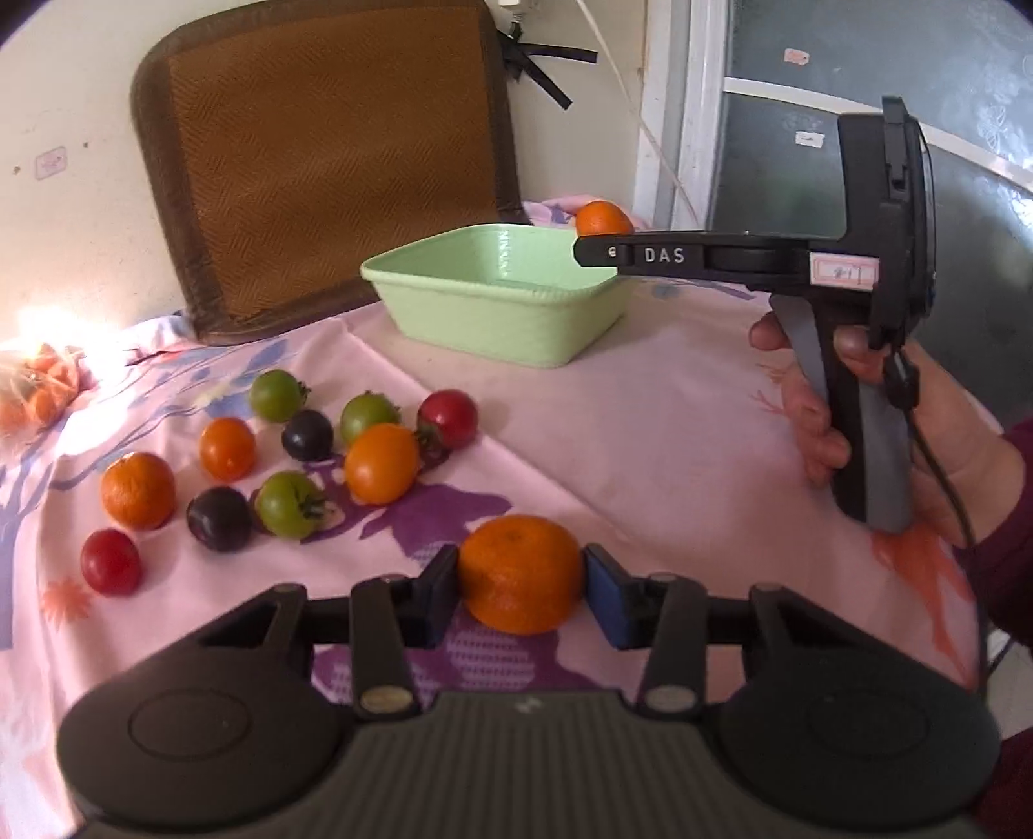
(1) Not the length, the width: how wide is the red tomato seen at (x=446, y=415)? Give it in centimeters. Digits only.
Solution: 2.8
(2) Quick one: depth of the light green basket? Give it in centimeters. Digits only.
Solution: 24.1
